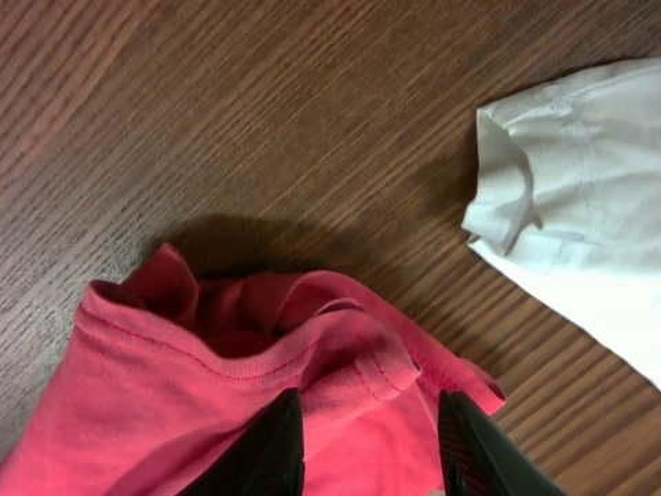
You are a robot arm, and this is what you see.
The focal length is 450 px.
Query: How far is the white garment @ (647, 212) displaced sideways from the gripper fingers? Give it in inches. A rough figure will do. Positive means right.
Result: 3
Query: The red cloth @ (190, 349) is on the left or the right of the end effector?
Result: left
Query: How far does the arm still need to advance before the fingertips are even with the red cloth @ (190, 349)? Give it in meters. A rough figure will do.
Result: 0.03
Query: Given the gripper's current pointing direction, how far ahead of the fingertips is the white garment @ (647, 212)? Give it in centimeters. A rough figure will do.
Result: 6
